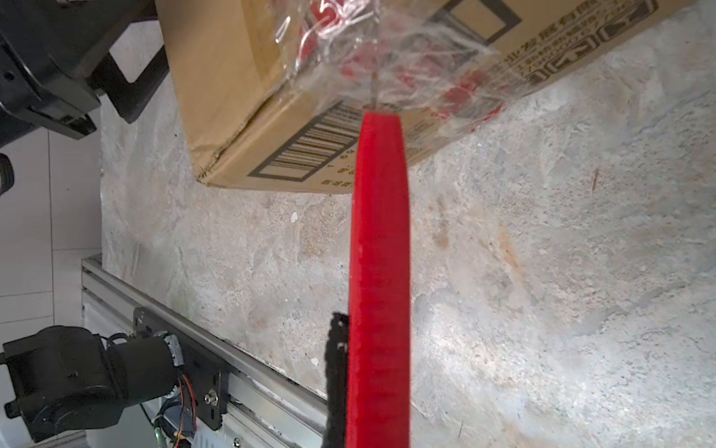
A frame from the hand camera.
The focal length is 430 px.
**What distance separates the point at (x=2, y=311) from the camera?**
The point at (x=2, y=311) sits about 61.4 centimeters away.

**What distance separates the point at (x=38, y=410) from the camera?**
The point at (x=38, y=410) sits about 34.1 centimeters away.

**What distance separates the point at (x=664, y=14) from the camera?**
The point at (x=664, y=14) sits about 18.7 centimeters away.

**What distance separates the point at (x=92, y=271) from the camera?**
The point at (x=92, y=271) sits about 64.9 centimeters away.

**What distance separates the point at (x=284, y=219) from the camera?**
The point at (x=284, y=219) sits about 36.0 centimeters away.

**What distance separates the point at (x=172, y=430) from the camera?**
The point at (x=172, y=430) sits about 45.2 centimeters away.

